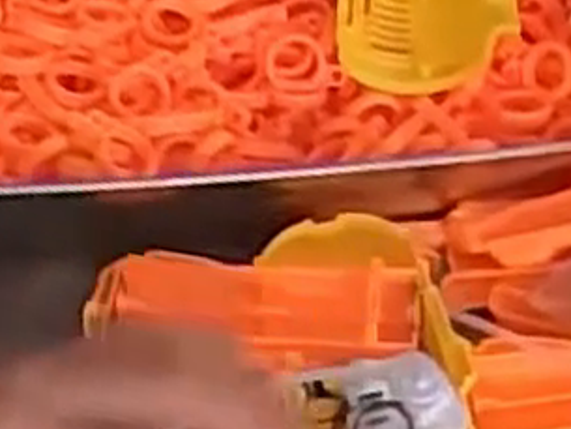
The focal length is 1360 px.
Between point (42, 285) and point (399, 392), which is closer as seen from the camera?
point (399, 392)

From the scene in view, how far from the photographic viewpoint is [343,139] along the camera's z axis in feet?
1.73

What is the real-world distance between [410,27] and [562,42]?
0.06 metres

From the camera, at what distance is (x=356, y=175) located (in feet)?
1.63

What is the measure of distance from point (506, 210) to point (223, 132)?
0.371 ft

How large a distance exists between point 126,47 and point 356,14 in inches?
3.66

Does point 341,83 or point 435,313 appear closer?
point 435,313

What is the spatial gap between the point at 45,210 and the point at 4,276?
0.132 ft

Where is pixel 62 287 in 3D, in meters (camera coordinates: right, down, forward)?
(-0.085, 0.028, 0.522)

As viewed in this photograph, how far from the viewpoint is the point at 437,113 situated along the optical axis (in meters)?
0.53

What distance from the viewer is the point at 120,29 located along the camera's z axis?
549 millimetres

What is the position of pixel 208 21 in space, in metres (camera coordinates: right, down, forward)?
(-0.031, -0.078, 0.551)

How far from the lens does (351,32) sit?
54.3 cm

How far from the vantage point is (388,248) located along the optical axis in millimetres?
492

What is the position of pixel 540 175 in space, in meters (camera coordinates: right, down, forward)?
(0.097, -0.015, 0.518)

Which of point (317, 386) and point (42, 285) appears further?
point (42, 285)

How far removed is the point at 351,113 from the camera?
53.1 centimetres

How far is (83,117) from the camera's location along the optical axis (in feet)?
1.62

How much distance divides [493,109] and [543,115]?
2.0cm

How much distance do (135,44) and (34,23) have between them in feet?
0.14

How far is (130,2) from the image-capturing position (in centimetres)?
55.8
